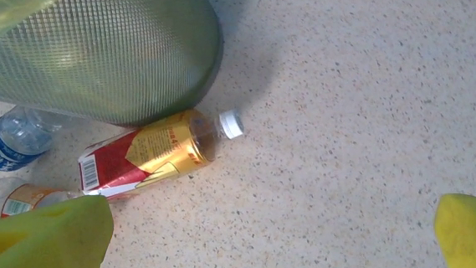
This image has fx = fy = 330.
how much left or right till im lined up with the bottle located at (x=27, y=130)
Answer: 29.4 cm to the left, more or less.
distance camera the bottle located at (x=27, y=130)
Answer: Somewhere near 39.4 cm.
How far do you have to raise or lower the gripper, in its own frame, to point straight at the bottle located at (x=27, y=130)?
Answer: You'd move 14.6 cm down.
